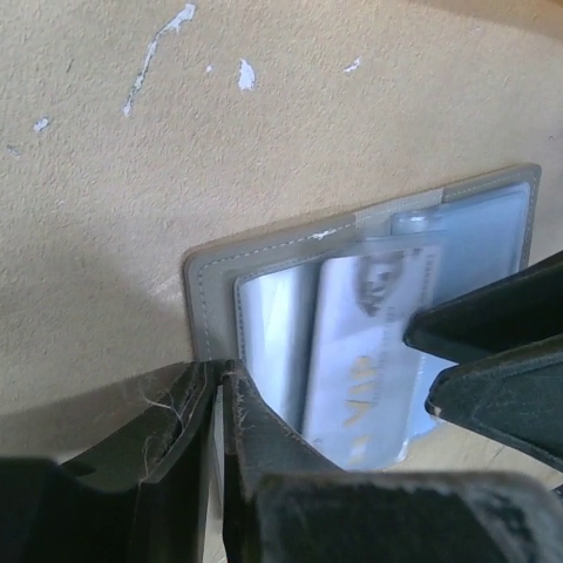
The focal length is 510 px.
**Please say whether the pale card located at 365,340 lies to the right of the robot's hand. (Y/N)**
Y

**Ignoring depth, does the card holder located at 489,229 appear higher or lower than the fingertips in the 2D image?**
higher

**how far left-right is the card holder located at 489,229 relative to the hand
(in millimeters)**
right 106 millimeters

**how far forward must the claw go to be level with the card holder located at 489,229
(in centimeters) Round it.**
around 7 centimeters

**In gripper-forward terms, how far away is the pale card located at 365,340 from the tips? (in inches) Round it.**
around 1 inch

